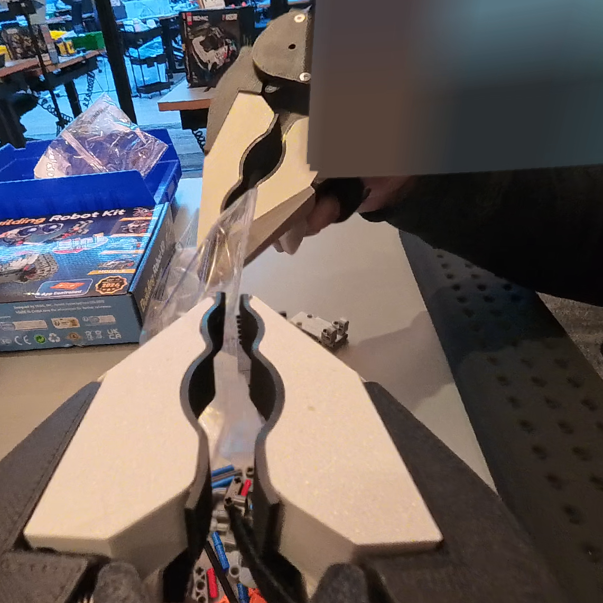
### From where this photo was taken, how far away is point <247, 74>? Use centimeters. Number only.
23.8

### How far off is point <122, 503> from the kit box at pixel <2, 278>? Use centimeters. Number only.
44.9

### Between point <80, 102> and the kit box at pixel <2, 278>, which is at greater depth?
point <80, 102>

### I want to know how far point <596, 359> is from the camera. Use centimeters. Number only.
140.9

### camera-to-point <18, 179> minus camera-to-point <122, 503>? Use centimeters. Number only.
63.6

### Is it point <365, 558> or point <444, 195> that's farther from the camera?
point <444, 195>

